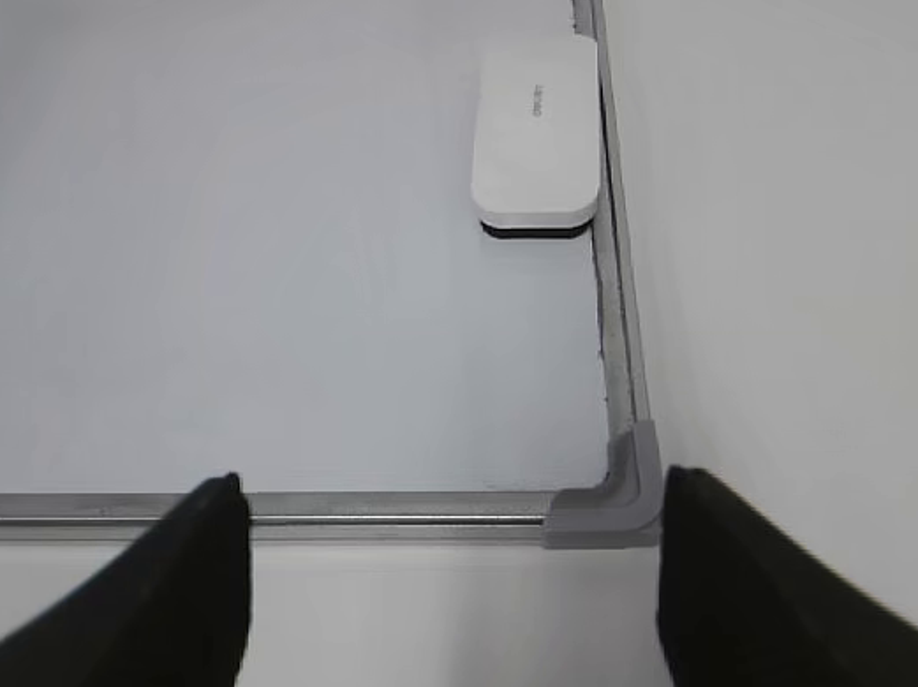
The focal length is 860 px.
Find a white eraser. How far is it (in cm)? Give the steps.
Position in the image: (534, 177)
Edges: (476, 136), (599, 136)
Size in pixels = 599 − 476 = 123 px
Physical size ≈ 6.2 cm
Distance = focal length × physical size / size in pixels = 860 × 6.2 / 123 = 43.3 cm
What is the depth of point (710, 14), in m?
0.509
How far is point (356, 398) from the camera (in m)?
0.378
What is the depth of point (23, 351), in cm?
41.0
